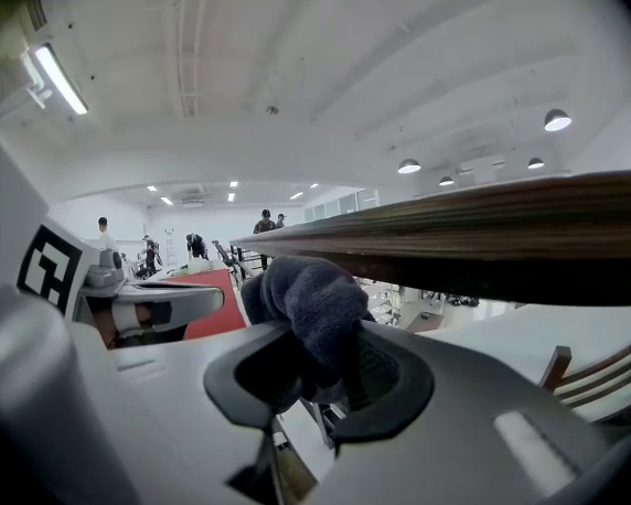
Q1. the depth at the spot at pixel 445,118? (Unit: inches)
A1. about 104.4 in

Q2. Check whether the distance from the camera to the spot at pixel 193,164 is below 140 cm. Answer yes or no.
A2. no

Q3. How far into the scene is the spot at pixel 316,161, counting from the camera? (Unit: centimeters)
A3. about 358.6 cm

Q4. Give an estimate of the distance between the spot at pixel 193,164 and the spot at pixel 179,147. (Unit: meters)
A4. about 0.428 m

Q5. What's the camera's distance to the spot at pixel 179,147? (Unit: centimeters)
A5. about 207.3 cm

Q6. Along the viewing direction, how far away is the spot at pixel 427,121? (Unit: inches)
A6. about 114.9 in

